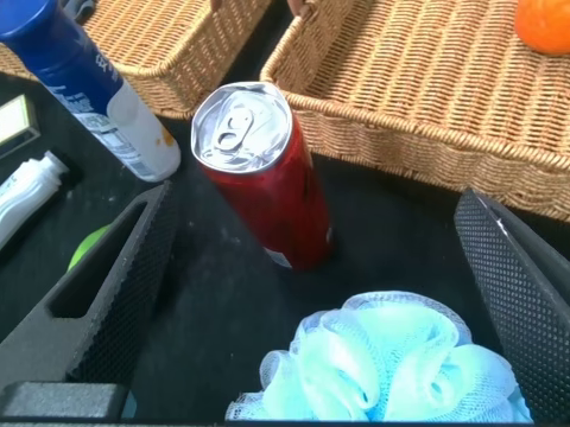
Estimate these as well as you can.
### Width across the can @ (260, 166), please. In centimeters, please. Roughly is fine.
5 centimeters.

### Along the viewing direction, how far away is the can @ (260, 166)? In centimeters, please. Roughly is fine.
18 centimeters.

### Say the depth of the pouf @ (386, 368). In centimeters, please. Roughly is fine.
17 centimeters.

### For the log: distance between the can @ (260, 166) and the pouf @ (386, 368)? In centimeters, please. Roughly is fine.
11 centimeters.

